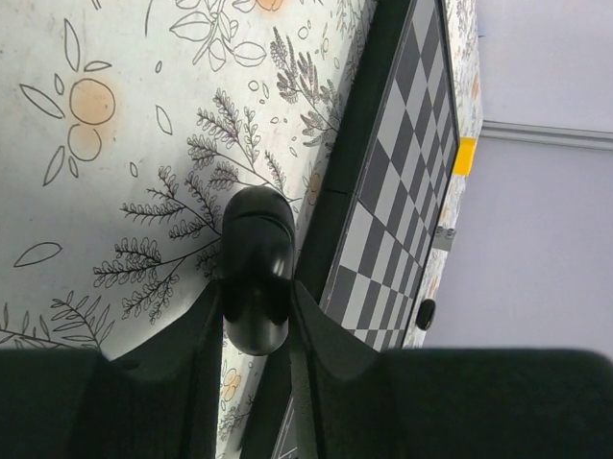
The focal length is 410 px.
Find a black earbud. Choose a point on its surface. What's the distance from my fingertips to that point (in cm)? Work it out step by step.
Where the fingertips would meet: at (259, 285), depth ≈ 14.9 cm
Black earbud: at (256, 261), depth ≈ 12.3 cm
Ahead = object depth − fingertip depth = 12.3 − 14.9 = -2.6 cm
Right of the fingertips ≈ -0.1 cm
Down from the fingertips ≈ -1.0 cm
Total distance = √(ahead² + right² + down²) = √((-2.6)² + (-0.1)² + (-1.0)²) = 2.8 cm
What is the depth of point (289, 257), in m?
0.132
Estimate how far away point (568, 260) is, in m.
0.804
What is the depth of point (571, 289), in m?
0.799
